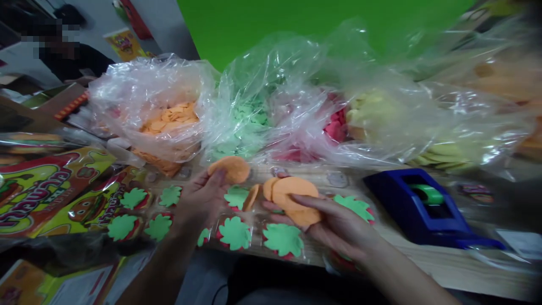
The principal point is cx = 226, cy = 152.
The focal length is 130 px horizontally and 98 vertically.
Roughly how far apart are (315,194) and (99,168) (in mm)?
434

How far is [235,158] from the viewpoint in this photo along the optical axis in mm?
177

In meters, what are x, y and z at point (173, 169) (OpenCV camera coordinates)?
(-0.163, 0.071, 0.409)

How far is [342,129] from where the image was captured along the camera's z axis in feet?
1.148

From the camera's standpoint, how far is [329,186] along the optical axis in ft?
0.990

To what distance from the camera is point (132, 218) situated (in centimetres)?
33.7

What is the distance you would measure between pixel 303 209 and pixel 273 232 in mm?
126

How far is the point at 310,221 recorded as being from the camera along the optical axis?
0.578ft

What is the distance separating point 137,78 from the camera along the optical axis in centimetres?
44.8

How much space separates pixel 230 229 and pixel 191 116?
435mm

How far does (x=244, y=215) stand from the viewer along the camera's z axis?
11.62 inches

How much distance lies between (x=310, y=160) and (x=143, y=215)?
17.90 inches

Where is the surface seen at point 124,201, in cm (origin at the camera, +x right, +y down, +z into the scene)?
(-28.1, 17.8, 36.6)

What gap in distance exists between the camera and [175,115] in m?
0.480

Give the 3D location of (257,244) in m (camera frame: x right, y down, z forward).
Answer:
(0.065, 0.253, 0.273)

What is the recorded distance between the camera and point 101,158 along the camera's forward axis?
1.004ft
